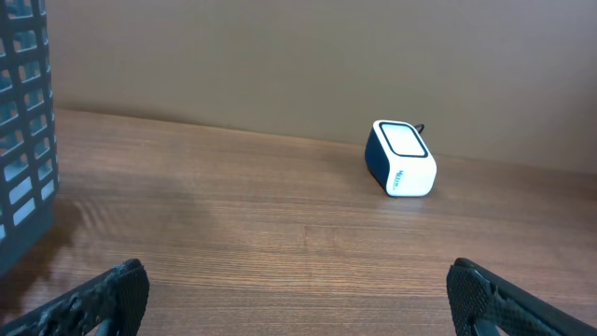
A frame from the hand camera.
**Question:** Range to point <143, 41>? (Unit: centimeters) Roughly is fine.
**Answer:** around 53 cm

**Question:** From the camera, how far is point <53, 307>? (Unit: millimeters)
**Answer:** around 64 mm

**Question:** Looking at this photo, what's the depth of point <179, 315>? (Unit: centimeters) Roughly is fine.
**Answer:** around 26 cm

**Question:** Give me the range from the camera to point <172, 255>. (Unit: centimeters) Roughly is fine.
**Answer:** around 31 cm

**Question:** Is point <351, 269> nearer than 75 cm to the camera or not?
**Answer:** yes

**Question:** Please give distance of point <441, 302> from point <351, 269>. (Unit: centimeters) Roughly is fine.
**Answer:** around 10 cm

